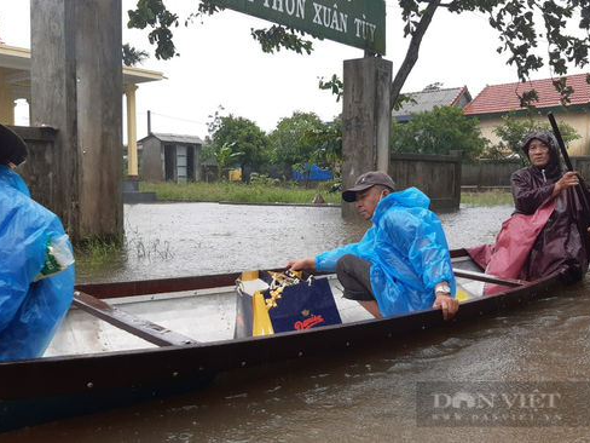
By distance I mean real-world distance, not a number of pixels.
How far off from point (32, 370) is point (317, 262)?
8.04 ft

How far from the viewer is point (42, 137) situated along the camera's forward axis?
285 inches

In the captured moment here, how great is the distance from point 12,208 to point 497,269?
16.2 feet

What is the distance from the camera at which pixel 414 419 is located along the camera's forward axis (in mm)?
3230

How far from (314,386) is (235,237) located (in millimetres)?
6835

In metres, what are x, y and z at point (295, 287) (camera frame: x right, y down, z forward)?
(0.00, 0.42, 4.16)

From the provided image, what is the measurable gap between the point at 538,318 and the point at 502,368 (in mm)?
1404

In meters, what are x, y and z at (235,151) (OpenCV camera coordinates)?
(-3.30, -3.84, 36.47)

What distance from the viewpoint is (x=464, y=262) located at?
22.6 ft

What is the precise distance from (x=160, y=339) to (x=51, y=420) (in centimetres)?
60

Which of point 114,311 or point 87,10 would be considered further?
point 87,10

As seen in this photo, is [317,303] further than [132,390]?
Yes

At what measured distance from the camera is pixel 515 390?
3.62 metres

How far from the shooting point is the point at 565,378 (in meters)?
3.82

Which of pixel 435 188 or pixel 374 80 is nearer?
pixel 374 80

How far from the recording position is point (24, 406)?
287 centimetres

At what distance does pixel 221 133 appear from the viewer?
121ft

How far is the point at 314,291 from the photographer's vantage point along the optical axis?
4283 millimetres

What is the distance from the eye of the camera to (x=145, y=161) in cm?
3629

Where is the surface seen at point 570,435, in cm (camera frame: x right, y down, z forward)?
(127, 99, 301)

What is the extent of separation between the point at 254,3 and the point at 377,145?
433 cm

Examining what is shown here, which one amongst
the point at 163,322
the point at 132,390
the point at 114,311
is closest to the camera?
the point at 132,390

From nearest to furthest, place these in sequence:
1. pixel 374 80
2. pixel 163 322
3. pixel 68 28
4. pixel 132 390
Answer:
pixel 132 390 → pixel 163 322 → pixel 68 28 → pixel 374 80
